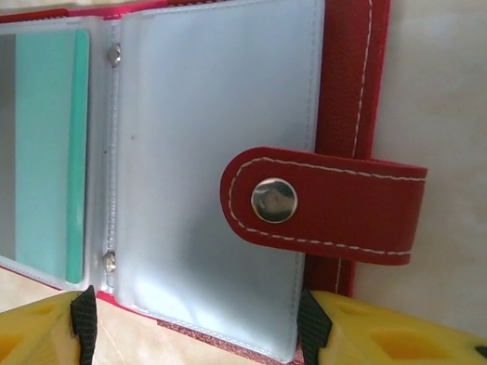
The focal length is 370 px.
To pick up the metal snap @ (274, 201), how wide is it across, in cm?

1.1 cm

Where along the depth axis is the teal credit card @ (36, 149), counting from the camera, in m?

0.131 m

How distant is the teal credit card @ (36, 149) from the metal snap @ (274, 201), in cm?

8.9 cm

